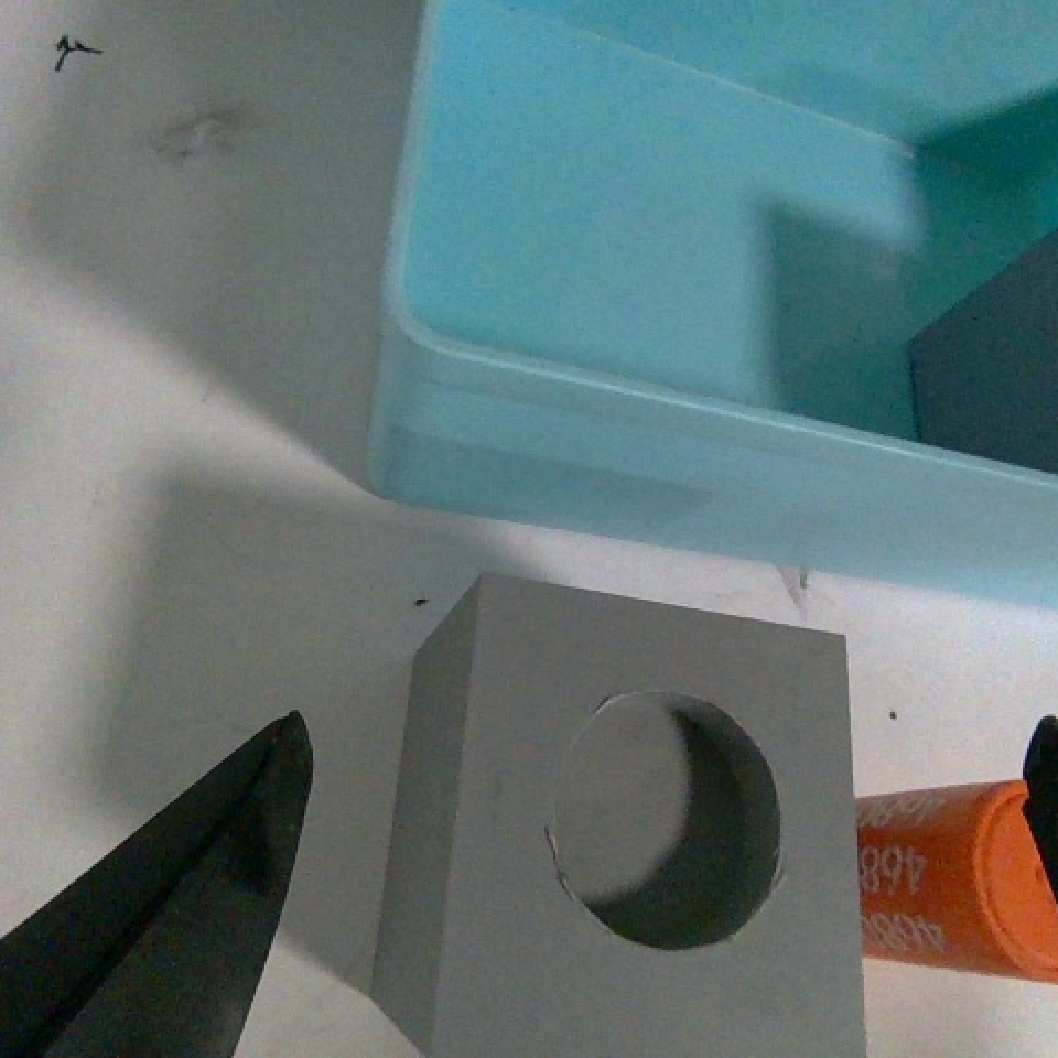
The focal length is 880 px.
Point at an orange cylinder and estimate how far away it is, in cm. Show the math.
Location: (962, 884)
Endpoints: (962, 785), (978, 973)
Apparent size = √((978 - 962)² + (973 - 785)²) = 189 px
True size ≈ 4.3 cm
Depth = focal length · true size / apparent size = 880 · 4.3 / 189 = 20.0 cm
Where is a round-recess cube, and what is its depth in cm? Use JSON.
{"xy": [629, 851], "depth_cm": 18.1}
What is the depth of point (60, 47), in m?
0.278
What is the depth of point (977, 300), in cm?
32.1
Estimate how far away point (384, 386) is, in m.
0.198
